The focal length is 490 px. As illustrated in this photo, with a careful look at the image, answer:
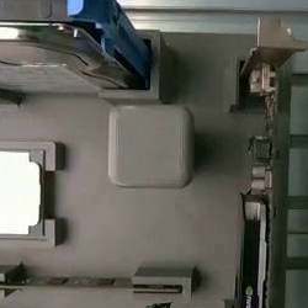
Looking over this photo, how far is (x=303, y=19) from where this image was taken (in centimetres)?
30.3

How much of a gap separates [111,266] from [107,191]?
4.8 centimetres

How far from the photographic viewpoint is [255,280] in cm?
22.8

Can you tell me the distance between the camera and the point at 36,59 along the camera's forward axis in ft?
0.670

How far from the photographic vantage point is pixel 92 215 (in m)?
0.316

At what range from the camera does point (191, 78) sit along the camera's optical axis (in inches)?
12.14

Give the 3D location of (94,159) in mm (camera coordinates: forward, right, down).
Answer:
(316, -37, 4)

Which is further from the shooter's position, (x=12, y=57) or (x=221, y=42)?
(x=221, y=42)

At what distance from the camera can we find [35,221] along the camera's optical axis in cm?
30.6

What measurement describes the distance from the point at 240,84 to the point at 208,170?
0.064m

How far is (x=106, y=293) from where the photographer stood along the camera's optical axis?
0.312m

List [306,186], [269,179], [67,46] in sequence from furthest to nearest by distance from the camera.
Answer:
[306,186] > [269,179] > [67,46]

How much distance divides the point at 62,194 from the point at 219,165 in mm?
101

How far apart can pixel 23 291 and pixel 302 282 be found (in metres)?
0.172

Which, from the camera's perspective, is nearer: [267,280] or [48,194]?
[267,280]

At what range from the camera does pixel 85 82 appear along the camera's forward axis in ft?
0.848

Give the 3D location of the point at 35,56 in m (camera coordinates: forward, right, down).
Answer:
(0.195, -0.044, -0.037)
